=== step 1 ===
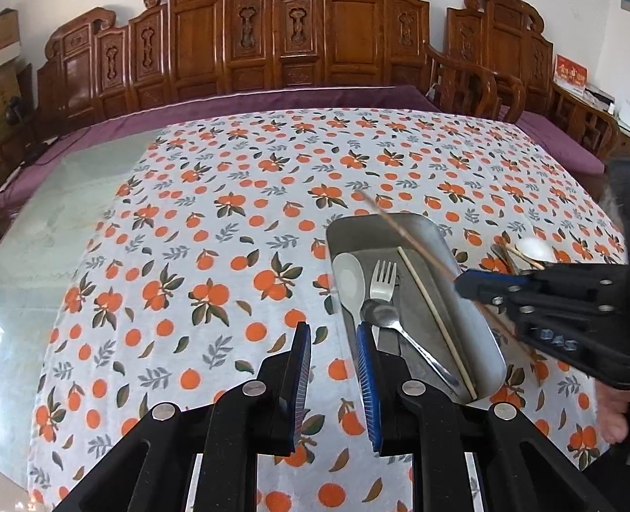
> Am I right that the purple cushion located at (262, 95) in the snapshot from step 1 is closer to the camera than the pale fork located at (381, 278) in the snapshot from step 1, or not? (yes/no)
No
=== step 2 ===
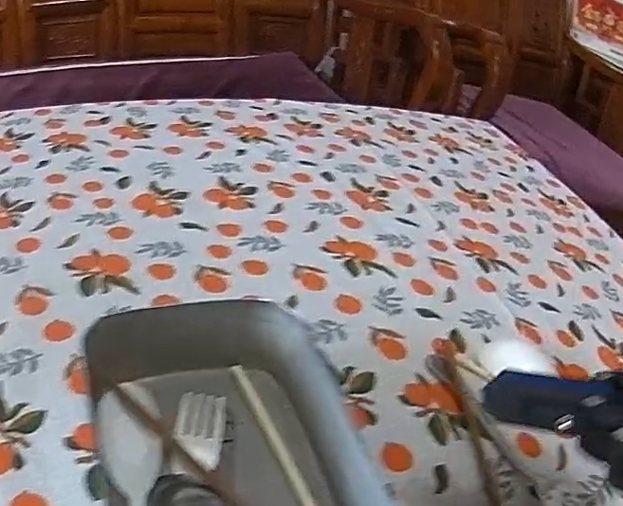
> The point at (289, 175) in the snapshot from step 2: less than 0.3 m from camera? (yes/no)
No
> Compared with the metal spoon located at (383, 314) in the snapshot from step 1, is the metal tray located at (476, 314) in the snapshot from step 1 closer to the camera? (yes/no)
Yes
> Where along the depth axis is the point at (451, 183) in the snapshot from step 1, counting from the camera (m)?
0.457 m
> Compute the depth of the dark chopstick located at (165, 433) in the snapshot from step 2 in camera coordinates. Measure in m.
0.288 m
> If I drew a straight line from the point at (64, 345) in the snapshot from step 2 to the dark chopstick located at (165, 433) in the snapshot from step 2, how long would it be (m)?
0.105 m
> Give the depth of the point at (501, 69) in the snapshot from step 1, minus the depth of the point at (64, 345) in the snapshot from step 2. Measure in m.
0.748 m
